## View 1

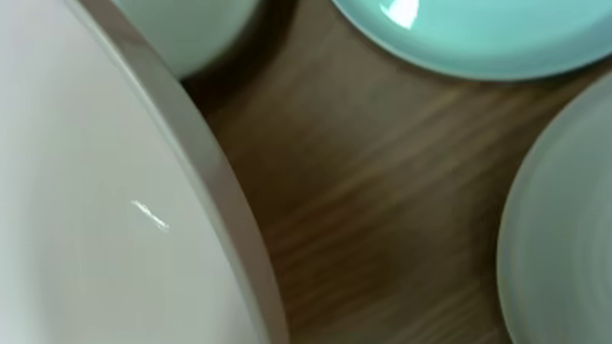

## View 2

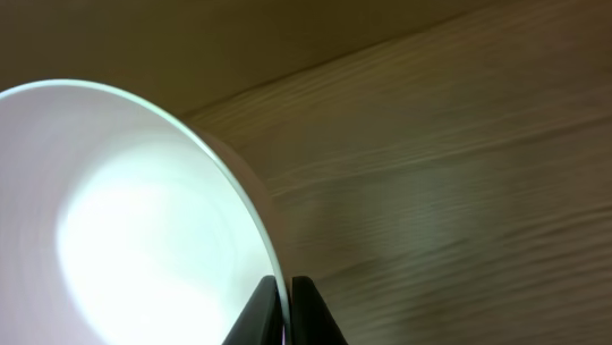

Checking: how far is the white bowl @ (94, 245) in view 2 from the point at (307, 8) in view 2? 0.320m
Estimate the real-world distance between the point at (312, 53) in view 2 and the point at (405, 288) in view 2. 0.290m
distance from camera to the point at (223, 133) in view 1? 0.289m
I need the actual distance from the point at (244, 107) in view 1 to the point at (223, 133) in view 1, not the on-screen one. 0.017m
